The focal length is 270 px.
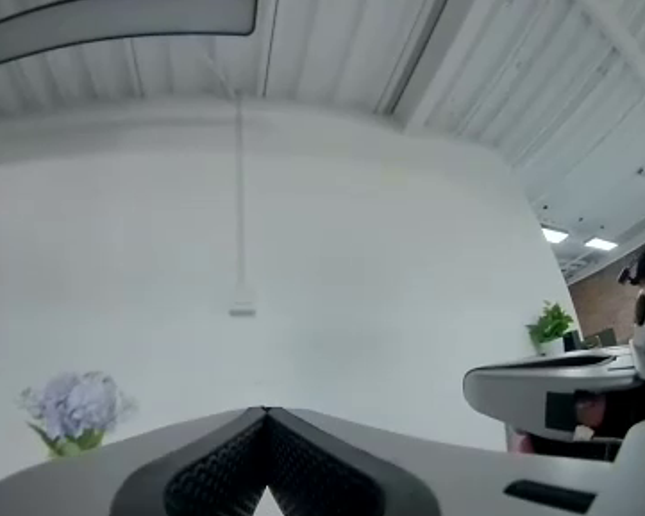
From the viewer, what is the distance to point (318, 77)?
4.571 feet

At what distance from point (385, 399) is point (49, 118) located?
2112mm

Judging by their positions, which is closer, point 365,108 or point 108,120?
point 108,120

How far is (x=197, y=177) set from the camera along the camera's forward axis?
102.1 cm

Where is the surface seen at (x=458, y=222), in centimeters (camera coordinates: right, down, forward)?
(70.5, -18.6, 137.2)

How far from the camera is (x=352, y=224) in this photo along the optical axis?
44.64 inches

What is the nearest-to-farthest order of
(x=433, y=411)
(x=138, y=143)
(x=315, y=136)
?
1. (x=433, y=411)
2. (x=138, y=143)
3. (x=315, y=136)

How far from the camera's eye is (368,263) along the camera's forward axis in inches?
41.86

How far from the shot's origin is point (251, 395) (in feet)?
2.32

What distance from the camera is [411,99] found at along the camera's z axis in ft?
4.91

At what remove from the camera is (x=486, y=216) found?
4.893ft

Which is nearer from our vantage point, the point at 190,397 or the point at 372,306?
the point at 190,397

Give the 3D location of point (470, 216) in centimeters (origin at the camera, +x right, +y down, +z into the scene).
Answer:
(81.2, -22.6, 143.3)

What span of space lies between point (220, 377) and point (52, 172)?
1.18m

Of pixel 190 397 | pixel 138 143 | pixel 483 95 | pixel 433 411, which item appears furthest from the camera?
pixel 483 95

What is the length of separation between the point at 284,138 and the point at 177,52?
28.52 inches

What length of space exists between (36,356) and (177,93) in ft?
4.79

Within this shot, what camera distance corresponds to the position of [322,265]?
0.99m

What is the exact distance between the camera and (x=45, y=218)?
2.360ft

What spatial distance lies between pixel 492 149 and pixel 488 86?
566mm

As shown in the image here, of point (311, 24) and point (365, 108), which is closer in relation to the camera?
point (311, 24)

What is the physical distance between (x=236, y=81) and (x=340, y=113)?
0.63 meters

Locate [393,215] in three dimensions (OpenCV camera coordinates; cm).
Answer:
(32.7, -19.5, 123.8)
